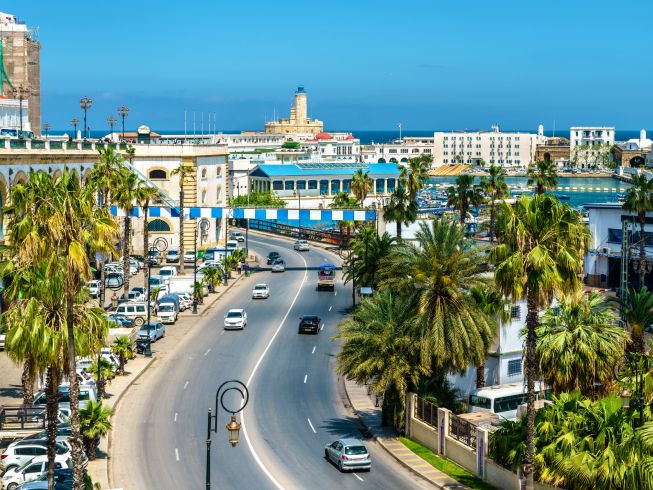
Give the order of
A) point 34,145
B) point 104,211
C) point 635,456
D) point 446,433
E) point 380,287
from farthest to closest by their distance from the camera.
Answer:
point 34,145 > point 380,287 > point 446,433 > point 104,211 > point 635,456

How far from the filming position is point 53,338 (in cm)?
3225

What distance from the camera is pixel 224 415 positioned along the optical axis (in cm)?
4957

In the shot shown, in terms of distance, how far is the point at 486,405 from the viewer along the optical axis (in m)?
47.9

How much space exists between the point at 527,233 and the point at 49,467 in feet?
55.5

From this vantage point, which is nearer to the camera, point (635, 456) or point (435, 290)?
point (635, 456)

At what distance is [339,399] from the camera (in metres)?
53.5

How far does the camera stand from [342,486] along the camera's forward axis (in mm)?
39465

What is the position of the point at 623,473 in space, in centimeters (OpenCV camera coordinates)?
(894, 687, 3193)

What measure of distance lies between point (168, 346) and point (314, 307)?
56.1ft

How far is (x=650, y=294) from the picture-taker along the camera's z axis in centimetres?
4486

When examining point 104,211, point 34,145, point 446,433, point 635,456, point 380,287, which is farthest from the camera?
point 34,145

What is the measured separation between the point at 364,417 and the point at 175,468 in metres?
11.9

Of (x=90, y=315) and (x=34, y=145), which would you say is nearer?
(x=90, y=315)

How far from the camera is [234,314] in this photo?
71176mm

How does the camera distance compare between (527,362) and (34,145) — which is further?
(34,145)

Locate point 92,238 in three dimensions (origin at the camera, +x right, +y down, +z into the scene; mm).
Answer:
(-7404, -205, 33717)

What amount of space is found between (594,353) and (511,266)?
8735 mm

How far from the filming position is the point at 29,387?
42.6 metres

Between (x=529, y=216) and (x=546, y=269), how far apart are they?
69.7 inches

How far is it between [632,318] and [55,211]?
2532cm

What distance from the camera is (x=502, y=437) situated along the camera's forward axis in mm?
39324

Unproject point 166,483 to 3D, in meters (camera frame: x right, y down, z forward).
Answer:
(-5.89, 8.78, 39.20)
